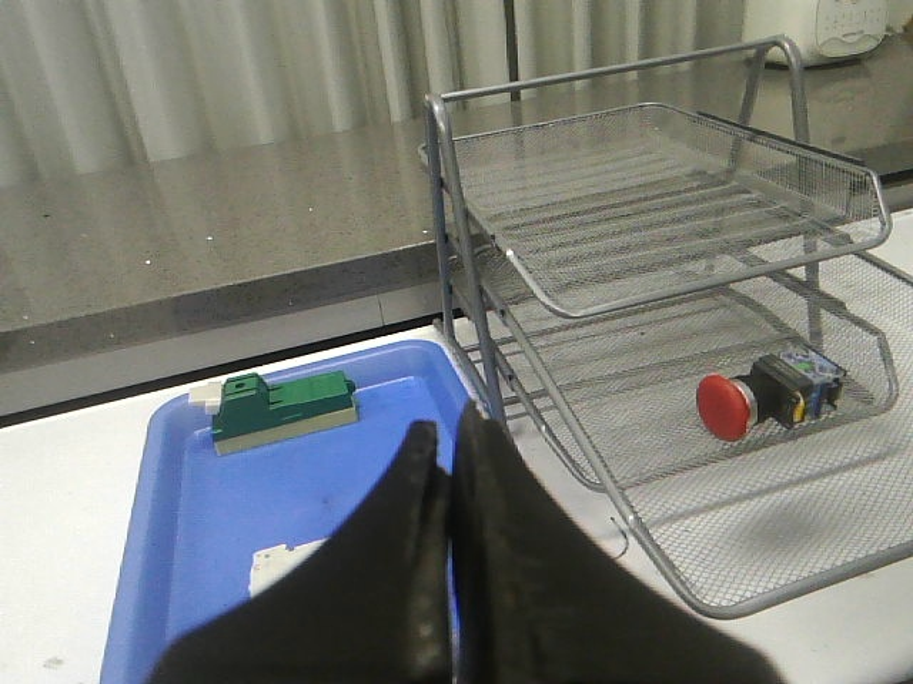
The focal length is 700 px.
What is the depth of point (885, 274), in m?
0.485
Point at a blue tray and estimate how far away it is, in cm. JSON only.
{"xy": [187, 542], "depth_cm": 50.4}
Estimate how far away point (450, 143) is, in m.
0.507
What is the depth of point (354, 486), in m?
0.536
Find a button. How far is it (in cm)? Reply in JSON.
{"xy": [769, 395], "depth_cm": 39.1}
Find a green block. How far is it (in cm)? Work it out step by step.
Position in the image: (287, 406)
Edges: (213, 420), (354, 384)
Span in the image = √((354 − 213)² + (420 − 384)²) = 146 px
Real span ≈ 11.9 cm
Depth = focal length × real span / span in the image = 700 × 11.9 / 146 = 57.1 cm
